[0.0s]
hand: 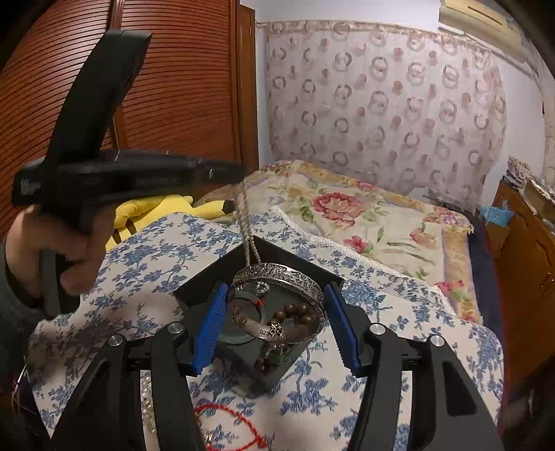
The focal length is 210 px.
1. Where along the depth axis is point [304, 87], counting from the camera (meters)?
1.650 meters
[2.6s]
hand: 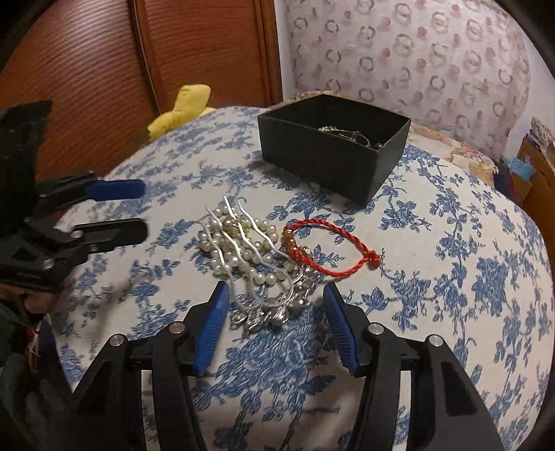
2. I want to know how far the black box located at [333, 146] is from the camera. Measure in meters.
0.158 meters
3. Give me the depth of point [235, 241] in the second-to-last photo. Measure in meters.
0.357 meters
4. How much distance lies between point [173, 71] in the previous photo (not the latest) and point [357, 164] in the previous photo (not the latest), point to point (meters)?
1.682 meters
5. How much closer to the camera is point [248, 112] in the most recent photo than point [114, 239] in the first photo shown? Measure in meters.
0.128 meters
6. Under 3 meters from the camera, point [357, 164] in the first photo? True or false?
true
